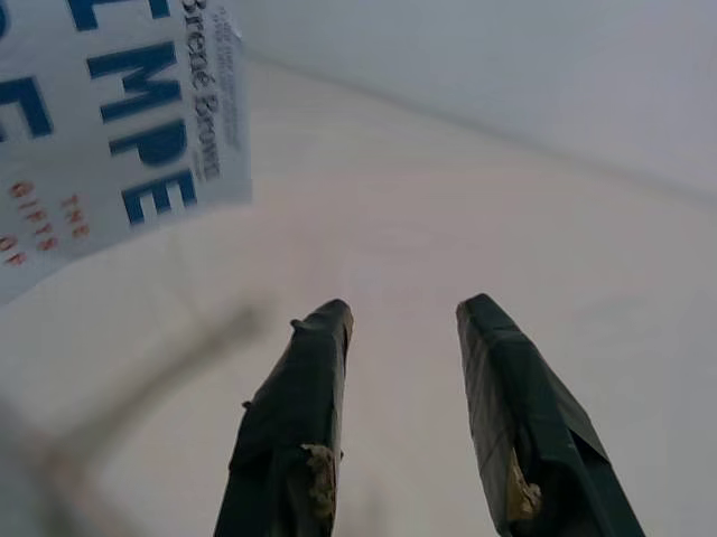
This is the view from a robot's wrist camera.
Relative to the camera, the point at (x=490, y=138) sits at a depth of 849 mm.
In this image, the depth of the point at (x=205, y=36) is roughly 225 mm.
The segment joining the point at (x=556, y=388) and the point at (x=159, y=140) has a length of 232 mm.
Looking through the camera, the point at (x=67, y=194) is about 223 mm away.
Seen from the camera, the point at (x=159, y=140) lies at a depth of 238 mm.
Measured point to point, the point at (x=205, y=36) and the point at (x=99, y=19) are 48 mm apart.
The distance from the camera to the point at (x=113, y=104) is 214 mm.
